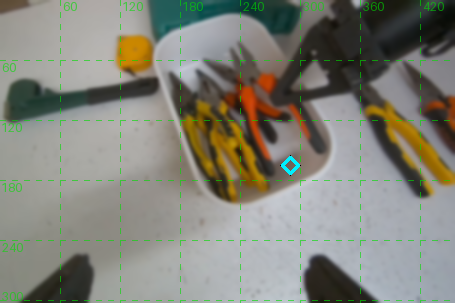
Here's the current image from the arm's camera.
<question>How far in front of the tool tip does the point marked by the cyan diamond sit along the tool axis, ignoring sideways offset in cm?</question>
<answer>That'd be 19.0 centimeters.</answer>
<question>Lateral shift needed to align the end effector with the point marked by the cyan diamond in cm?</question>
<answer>12.1 centimeters to the right, roughly.</answer>
